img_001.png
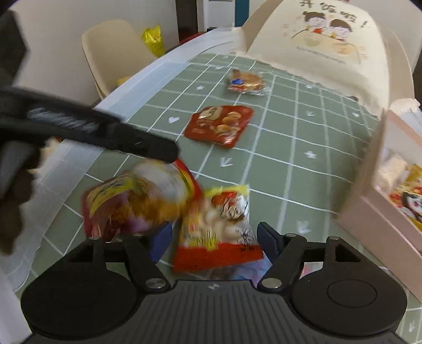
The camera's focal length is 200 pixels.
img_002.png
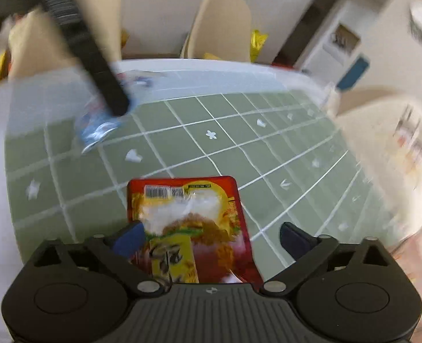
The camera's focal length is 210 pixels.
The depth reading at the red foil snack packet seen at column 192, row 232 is 13.1 cm.
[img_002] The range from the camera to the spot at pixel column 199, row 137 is 23.0 cm.
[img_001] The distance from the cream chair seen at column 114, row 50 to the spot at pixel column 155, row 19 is 184.9 cm.
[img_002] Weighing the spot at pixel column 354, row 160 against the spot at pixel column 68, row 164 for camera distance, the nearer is the spot at pixel column 68, row 164.
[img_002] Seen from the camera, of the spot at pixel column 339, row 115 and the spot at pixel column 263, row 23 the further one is the spot at pixel column 263, row 23.
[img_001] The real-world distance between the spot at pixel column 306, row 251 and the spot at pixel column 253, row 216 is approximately 10.7 cm.
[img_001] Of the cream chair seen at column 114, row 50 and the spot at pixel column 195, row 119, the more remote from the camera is the cream chair seen at column 114, row 50.
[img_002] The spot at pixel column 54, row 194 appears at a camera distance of 13.2 cm.
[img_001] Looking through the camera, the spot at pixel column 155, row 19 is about 190.0 cm away.
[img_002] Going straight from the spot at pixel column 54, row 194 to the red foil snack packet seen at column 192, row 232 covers 11.1 cm.
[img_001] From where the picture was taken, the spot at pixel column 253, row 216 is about 18.4 cm away.
